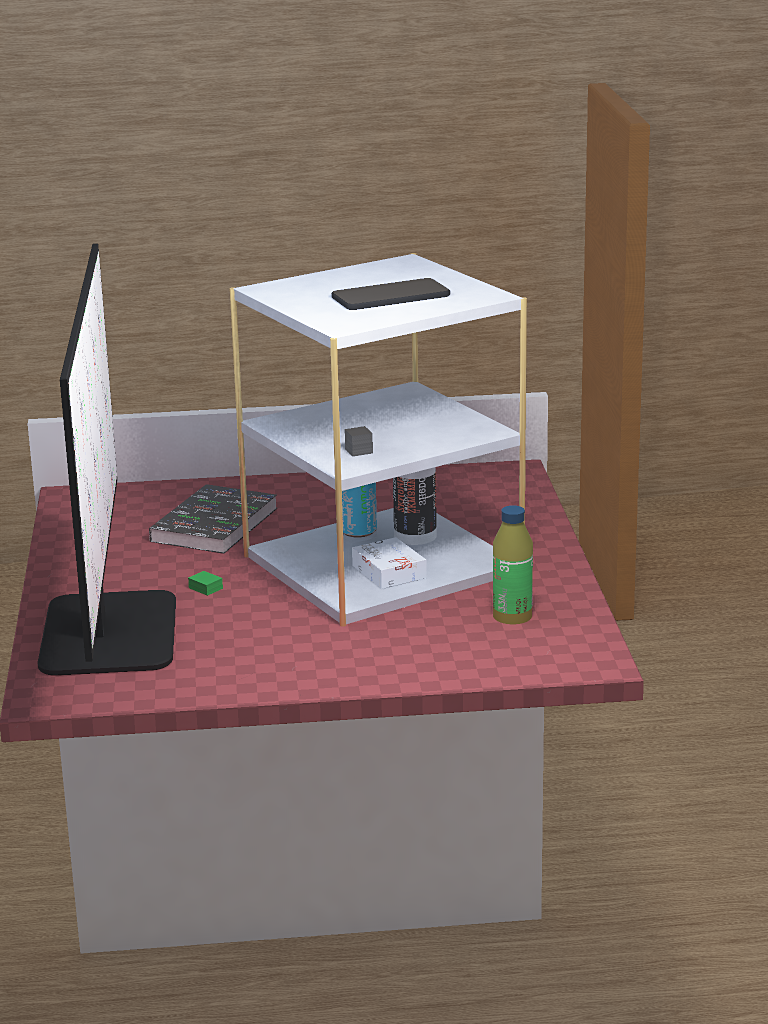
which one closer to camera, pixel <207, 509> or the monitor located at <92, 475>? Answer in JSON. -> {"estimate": "monitor located at <92, 475>"}
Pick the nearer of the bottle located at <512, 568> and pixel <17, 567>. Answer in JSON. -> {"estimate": "bottle located at <512, 568>"}
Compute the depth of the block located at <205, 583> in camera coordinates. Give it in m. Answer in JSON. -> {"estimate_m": 2.63}
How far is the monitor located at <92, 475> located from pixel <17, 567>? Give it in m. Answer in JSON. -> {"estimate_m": 2.55}
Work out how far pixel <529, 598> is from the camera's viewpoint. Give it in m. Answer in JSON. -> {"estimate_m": 2.53}
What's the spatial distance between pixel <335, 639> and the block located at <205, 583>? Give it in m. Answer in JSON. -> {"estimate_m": 0.23}
